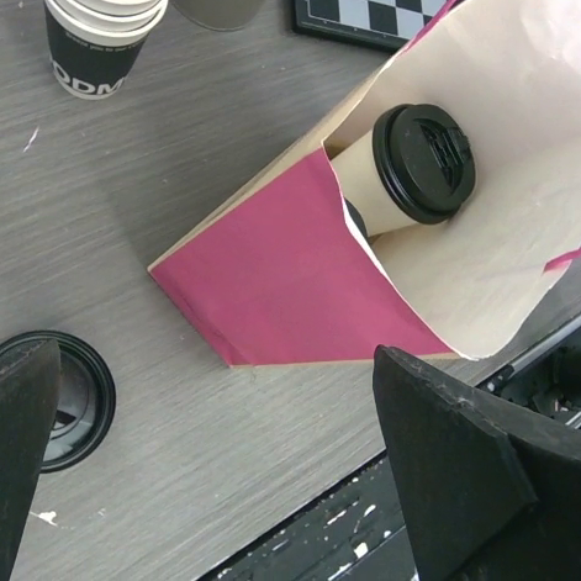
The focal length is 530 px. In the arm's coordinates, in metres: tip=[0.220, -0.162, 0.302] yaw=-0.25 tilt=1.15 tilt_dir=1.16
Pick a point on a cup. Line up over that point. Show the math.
Cup: at (95, 49)
Where the gripper would land: (103, 395)
Error right in the image ≈ -0.024 m
Error up in the image ≈ 0.235 m
Image right, in the arm's axes = (cos(yaw), sin(yaw)) = (cos(-0.25), sin(-0.25)) = (0.969, -0.247)
Image up, in the arm's axes = (-sin(yaw), cos(yaw)) = (0.247, 0.969)
Move = error right · image right + error up · image up = -0.024 · (0.969, -0.247) + 0.235 · (0.247, 0.969) = (0.035, 0.234) m
New position = tip + move = (0.220, -0.162) + (0.035, 0.234) = (0.255, 0.072) m
Distance to move = √(0.035² + 0.234²) = 0.237 m
Lined up to begin with (within 0.02 m)? 0.237 ≥ 0.02, so no
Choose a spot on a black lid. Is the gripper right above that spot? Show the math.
Black lid: at (422, 149)
Where the gripper would land: (103, 395)
Error right in the image ≈ 0.195 m
Error up in the image ≈ 0.163 m
Image right, in the arm's axes = (cos(yaw), sin(yaw)) = (cos(-0.25), sin(-0.25)) = (0.969, -0.247)
Image up, in the arm's axes = (-sin(yaw), cos(yaw)) = (0.247, 0.969)
Move = error right · image right + error up · image up = 0.195 · (0.969, -0.247) + 0.163 · (0.247, 0.969) = (0.229, 0.110) m
New position = tip + move = (0.220, -0.162) + (0.229, 0.110) = (0.449, -0.052) m
Distance to move = √(0.229² + 0.110²) = 0.254 m
Lined up (within 0.02 m)? 0.254 ≥ 0.02, so no
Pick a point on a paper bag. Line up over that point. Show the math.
Paper bag: at (534, 63)
Where the gripper would land: (103, 395)
Error right in the image ≈ 0.224 m
Error up in the image ≈ 0.190 m
Image right, in the arm's axes = (cos(yaw), sin(yaw)) = (cos(-0.25), sin(-0.25)) = (0.969, -0.247)
Image up, in the arm's axes = (-sin(yaw), cos(yaw)) = (0.247, 0.969)
Move = error right · image right + error up · image up = 0.224 · (0.969, -0.247) + 0.190 · (0.247, 0.969) = (0.264, 0.129) m
New position = tip + move = (0.220, -0.162) + (0.264, 0.129) = (0.484, -0.033) m
Distance to move = √(0.264² + 0.129²) = 0.294 m
Lined up to begin with (within 0.02 m)? 0.294 ≥ 0.02, so no
